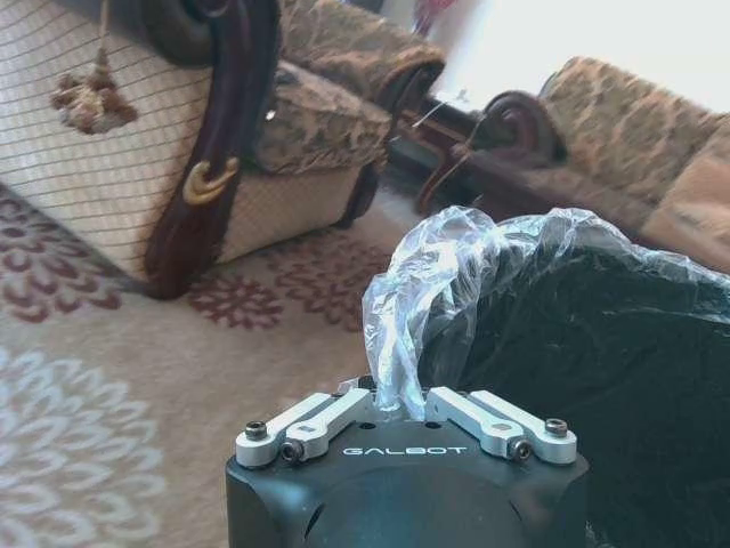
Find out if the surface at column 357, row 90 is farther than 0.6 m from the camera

Yes.

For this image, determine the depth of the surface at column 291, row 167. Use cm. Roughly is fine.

Around 96 cm.

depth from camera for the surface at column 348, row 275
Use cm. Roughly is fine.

Around 132 cm.

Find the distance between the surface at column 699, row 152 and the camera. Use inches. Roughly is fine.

Around 80 in.

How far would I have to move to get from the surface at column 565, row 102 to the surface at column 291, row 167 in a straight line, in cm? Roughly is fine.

Around 176 cm.

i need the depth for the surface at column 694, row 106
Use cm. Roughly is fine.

Around 202 cm.

